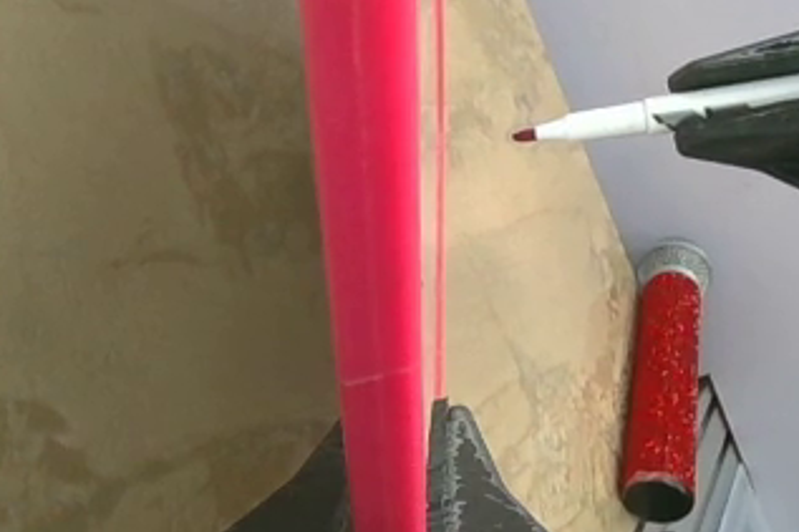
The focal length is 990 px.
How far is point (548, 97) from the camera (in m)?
0.638
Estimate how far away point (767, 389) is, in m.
0.713
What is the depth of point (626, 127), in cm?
25.4
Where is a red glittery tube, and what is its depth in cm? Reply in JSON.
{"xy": [664, 387], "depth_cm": 58.2}
